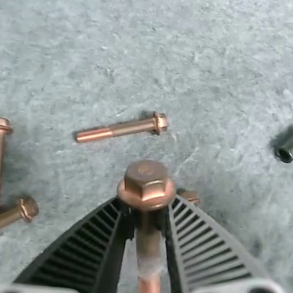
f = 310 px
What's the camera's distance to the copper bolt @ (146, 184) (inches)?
4.4 inches.
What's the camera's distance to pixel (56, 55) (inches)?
11.1 inches.
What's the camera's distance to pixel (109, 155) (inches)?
10.2 inches.
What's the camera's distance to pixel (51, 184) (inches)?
9.6 inches.
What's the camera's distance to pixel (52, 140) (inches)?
10.1 inches.
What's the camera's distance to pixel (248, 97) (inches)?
11.5 inches.
